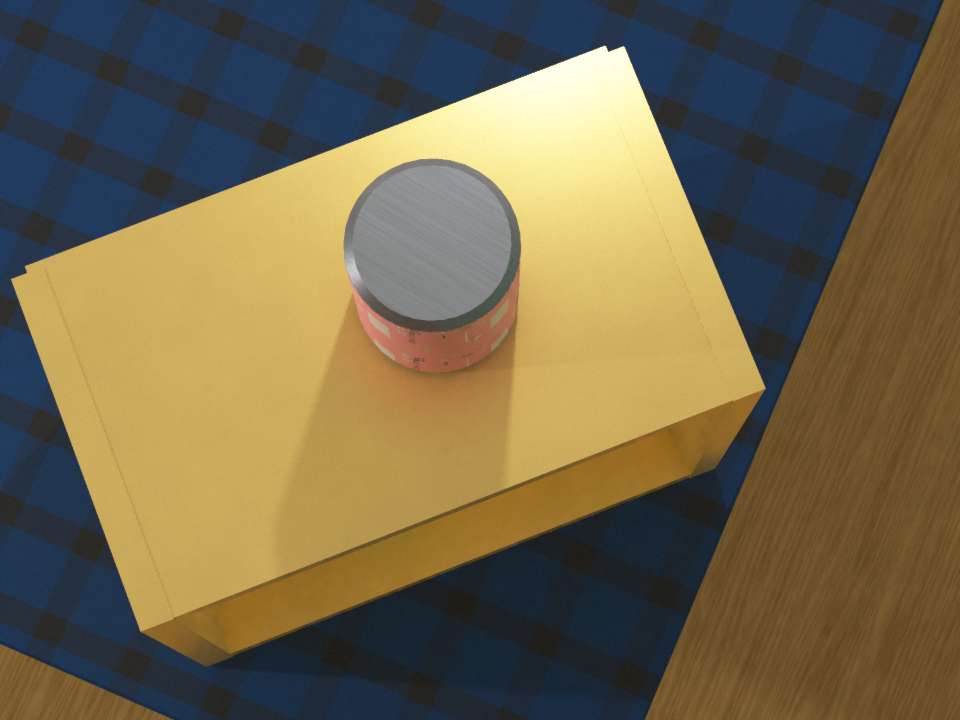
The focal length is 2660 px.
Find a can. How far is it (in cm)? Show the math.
Position in the image: (434, 264)
Edges: (351, 286), (520, 243)
Size in the image = √((520 - 351)² + (286 - 243)²) = 174 px
True size ≈ 7.3 cm
Depth = focal length · true size / size in the image = 2660 · 7.3 / 174 = 111.6 cm
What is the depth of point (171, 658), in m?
1.462
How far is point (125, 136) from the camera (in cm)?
151.3
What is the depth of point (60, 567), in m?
1.471
